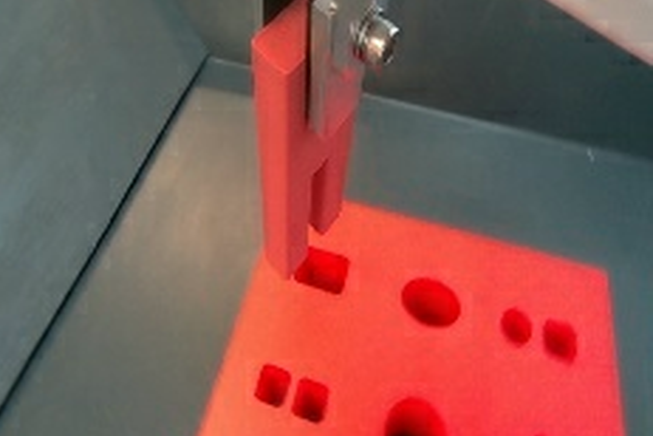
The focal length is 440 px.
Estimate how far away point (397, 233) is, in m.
0.32
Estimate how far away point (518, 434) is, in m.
0.25
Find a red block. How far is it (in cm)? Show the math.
Pixel: (414, 377)
Edge pixels: (221, 372), (614, 372)
Span in pixels = 614 - 221 = 393 px
True span: about 23.6 cm
Depth = focal length * true span / span in pixels = 440 * 23.6 / 393 = 26.4 cm
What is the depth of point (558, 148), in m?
0.41
